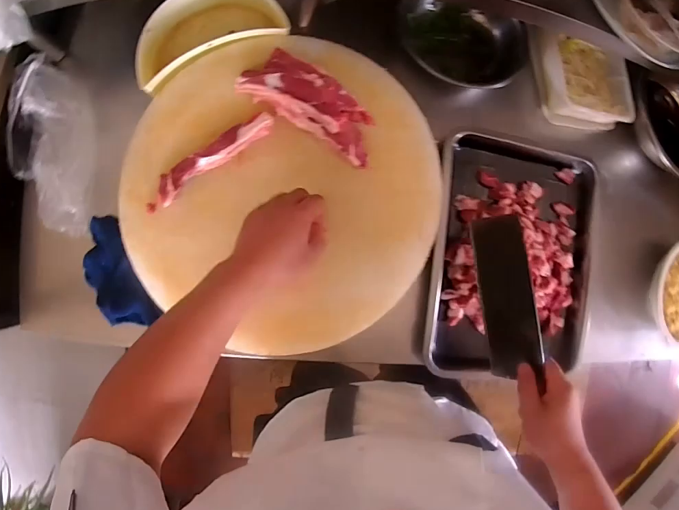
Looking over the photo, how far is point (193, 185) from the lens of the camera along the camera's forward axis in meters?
0.560

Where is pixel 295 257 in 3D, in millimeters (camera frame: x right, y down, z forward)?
(-51, 2, 485)

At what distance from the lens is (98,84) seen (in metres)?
0.766

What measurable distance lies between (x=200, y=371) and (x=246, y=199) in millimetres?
262

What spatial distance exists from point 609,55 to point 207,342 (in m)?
0.834

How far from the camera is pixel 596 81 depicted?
65.3 centimetres

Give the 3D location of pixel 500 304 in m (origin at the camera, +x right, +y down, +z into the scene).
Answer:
(0.194, 0.058, 0.478)

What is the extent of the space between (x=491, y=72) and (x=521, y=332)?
432 millimetres

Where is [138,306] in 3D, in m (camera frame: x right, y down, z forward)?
(-0.322, 0.078, 0.613)

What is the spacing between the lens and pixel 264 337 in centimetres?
57.9

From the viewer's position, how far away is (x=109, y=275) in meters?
0.587

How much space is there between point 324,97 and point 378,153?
11.0cm

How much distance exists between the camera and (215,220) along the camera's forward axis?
0.563 meters

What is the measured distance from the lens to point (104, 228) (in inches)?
23.74

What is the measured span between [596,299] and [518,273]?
325 mm

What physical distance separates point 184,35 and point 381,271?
522 mm

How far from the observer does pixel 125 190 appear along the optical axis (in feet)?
1.827

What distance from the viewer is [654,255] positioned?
711 mm
